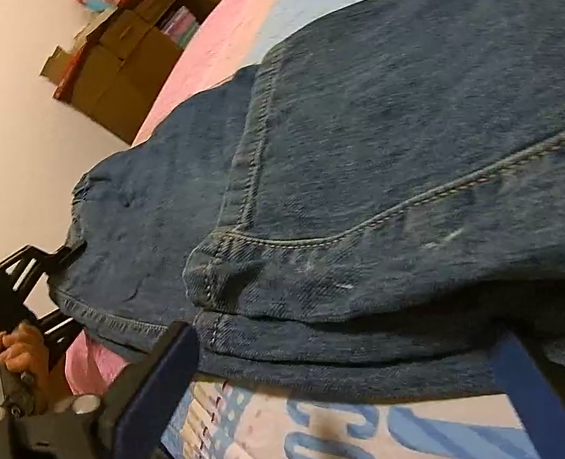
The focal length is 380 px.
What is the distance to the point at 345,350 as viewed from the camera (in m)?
0.13

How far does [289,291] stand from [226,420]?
0.357ft

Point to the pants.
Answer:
(492, 141)

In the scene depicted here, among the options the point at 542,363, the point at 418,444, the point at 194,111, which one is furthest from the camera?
the point at 194,111

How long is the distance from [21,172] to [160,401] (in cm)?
214.5

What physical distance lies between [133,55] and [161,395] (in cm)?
188.2

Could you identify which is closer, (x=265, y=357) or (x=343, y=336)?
(x=343, y=336)

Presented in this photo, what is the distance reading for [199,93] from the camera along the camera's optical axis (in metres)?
0.34

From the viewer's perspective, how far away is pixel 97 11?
72.27 inches

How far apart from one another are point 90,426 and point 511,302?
0.376ft

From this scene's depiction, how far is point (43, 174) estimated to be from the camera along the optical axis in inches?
69.22

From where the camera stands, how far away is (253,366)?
0.553 feet

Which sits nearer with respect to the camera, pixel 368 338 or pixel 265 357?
pixel 368 338

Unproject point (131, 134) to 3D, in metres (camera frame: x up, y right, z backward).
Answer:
(0.539, -0.895, -2.029)

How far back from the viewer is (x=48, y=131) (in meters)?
1.79

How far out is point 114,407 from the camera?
0.07m

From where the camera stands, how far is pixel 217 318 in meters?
0.18

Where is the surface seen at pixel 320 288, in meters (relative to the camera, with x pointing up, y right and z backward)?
(-0.021, 0.013, -0.132)
